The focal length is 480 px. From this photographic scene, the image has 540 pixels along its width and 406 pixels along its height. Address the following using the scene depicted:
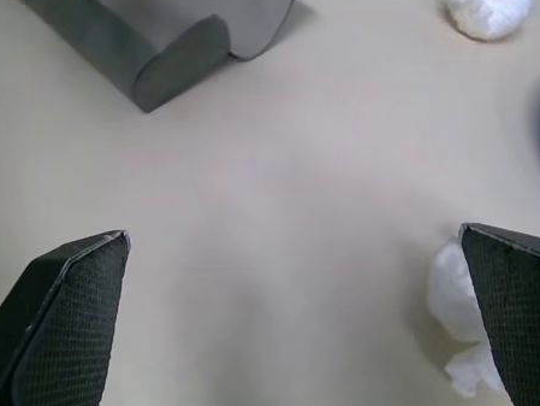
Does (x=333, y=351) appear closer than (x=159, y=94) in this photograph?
Yes

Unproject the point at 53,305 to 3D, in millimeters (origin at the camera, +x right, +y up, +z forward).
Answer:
(-30, -14, 64)

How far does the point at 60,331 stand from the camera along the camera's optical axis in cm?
6.6

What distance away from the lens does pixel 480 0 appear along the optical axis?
274mm

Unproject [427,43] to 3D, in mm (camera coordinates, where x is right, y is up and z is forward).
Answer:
(89, 90, 275)

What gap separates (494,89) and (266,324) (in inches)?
7.22

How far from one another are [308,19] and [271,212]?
0.138 m

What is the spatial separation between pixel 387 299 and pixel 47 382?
13.3cm

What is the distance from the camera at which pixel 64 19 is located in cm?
21.5

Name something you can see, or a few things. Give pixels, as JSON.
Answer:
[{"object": "open grey case", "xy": [153, 18]}]

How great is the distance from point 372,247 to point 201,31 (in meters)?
0.123

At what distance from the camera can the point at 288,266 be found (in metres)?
0.175

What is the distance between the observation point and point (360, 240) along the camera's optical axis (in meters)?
0.186

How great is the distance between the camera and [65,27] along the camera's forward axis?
0.215 meters

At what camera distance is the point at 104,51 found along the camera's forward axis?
7.92 inches

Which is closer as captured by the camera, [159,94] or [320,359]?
[320,359]

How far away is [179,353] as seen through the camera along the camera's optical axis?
0.490ft
